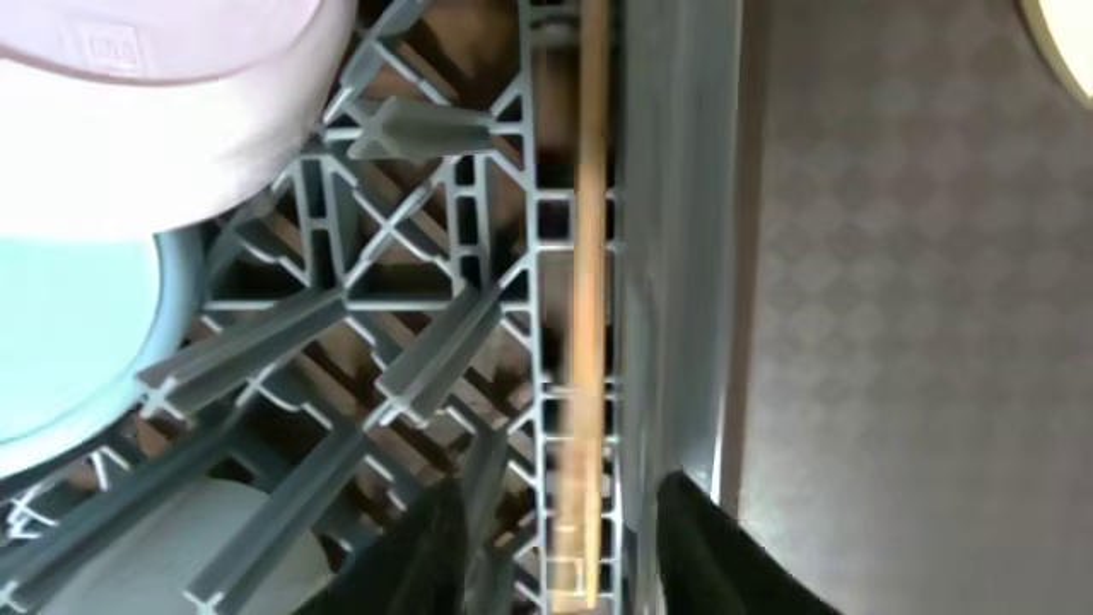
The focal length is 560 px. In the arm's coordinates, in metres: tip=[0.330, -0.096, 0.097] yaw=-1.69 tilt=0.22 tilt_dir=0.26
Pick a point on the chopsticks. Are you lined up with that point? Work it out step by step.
Chopsticks: pixel (590, 308)
Spot straight below the gripper: (570, 342)
Error right in the picture ≈ 0.006 m
Error up in the picture ≈ 0.013 m
Picture right, in the arm's axes = (cos(yaw), sin(yaw)) = (cos(-1.69), sin(-1.69)) = (-0.119, -0.993)
Picture up, in the arm's axes = (-sin(yaw), cos(yaw)) = (0.993, -0.119)
Move = error right × picture right + error up × picture up = 0.006 × (-0.119, -0.993) + 0.013 × (0.993, -0.119) = (0.012, -0.008) m
Goal = tip + move = (0.330, -0.096) + (0.012, -0.008) = (0.342, -0.104) m
Length of the move = √(0.012² + (-0.008)²) = 0.014 m
Lined up (within 0.02 m)? 0.014 < 0.02, so yes
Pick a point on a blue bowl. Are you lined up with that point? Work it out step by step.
Blue bowl: pixel (69, 344)
Spot straight below the gripper: (570, 342)
Error right in the picture ≈ -0.114 m
Error up in the picture ≈ 0.017 m
Picture right, in the arm's axes = (cos(yaw), sin(yaw)) = (cos(-1.69), sin(-1.69)) = (-0.119, -0.993)
Picture up, in the arm's axes = (-sin(yaw), cos(yaw)) = (0.993, -0.119)
Move = error right × picture right + error up × picture up = -0.114 × (-0.119, -0.993) + 0.017 × (0.993, -0.119) = (0.030, 0.111) m
Goal = tip + move = (0.330, -0.096) + (0.030, 0.111) = (0.360, 0.015) m
Length of the move = √(0.030² + 0.111²) = 0.115 m
Lined up (within 0.02 m)? 0.115 ≥ 0.02, so no
